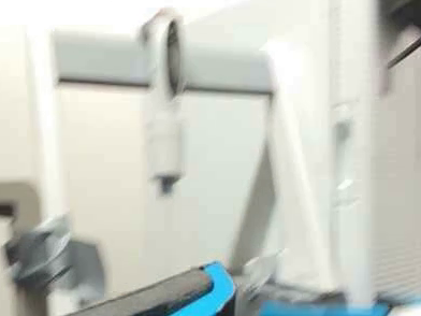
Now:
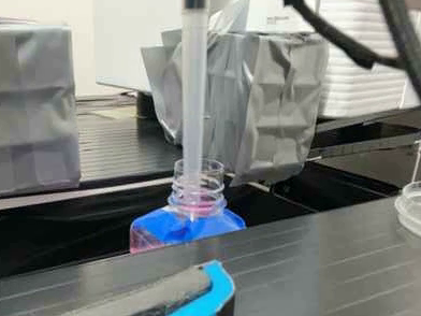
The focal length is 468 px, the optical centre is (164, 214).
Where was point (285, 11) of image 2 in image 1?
[309, 273]
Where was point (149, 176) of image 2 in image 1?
out of view
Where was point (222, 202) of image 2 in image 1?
out of view
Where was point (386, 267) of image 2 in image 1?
out of view
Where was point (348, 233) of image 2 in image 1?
out of view
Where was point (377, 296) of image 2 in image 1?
out of view
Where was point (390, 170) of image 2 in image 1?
out of view
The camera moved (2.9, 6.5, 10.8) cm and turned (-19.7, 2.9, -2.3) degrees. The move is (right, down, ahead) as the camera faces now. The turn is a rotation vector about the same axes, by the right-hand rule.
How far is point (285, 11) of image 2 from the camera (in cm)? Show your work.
Match in image 1: (309, 273)
Lens distortion: small
With the camera's turn undone = (309, 273) rotated by (19.7, -2.9, 2.3) degrees = (286, 116)
Parallax in y = 116 - 11 = 105 px
Pixels from centre = 116 - 214 = -98 px
Depth = (focal length · move down - pixels from centre · move ahead) / parallax = (468 · 6.5 - (-98) · 10.8) / 105 = (3042 - (-1058.4)) / 105 = 4100.4 / 105 = 39.1 cm
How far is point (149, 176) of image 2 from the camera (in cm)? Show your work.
Match in image 1: out of view, so can't triangulate
Depth ≈ 41.6 cm
